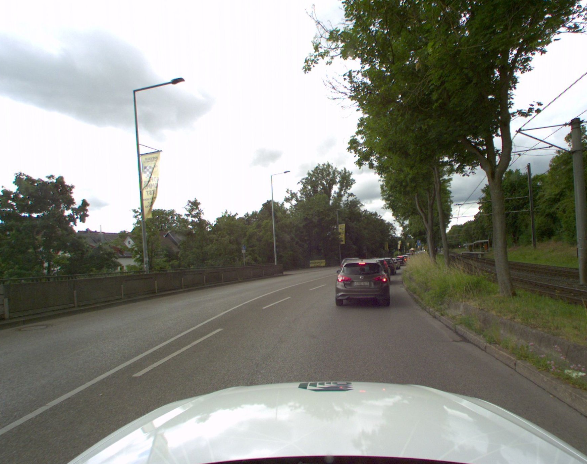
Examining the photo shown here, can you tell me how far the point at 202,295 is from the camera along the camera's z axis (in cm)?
1486

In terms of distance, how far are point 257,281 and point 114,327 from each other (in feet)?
50.1

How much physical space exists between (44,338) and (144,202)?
11.5m

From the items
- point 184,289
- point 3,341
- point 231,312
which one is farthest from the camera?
point 184,289

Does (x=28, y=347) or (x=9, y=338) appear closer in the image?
(x=28, y=347)

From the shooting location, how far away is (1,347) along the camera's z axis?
6524 mm

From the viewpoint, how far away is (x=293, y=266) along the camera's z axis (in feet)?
154

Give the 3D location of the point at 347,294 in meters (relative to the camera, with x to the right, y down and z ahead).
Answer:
(1.70, 1.93, 9.90)

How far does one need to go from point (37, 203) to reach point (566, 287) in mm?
25977

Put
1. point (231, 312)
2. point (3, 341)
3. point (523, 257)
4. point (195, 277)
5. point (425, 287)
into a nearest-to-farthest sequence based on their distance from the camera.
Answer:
point (3, 341) → point (231, 312) → point (425, 287) → point (195, 277) → point (523, 257)

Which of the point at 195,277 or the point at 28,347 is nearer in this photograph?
the point at 28,347

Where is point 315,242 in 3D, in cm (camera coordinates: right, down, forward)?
(404, 194, 5616)

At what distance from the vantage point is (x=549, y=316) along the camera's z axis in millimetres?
5291

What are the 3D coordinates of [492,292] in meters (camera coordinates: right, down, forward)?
(5.22, 1.55, 7.98)

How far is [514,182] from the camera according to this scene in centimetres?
4804

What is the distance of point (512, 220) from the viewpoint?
154 ft

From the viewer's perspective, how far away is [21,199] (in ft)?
66.9

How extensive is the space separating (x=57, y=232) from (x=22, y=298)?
1095 cm

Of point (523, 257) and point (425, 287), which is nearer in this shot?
point (425, 287)

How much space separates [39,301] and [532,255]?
40032 millimetres

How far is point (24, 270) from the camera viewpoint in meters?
17.5

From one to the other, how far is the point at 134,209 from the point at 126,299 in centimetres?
1465

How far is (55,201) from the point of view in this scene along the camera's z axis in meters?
19.9
